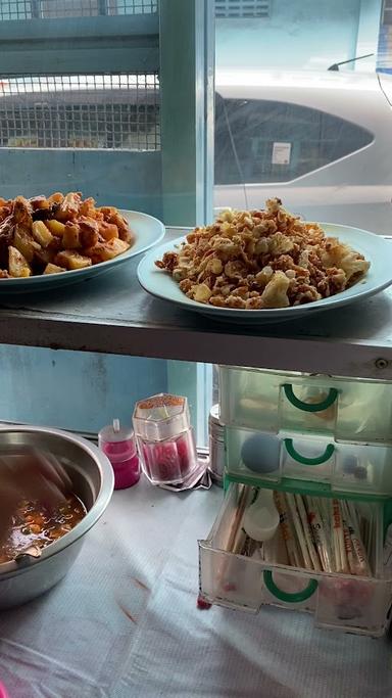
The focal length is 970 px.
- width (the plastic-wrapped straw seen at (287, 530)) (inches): 0.4
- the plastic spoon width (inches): 1.3
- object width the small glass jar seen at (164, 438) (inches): 2.6
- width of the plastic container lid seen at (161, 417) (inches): 2.6
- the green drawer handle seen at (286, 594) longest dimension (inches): 1.8
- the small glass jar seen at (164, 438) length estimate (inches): 4.2
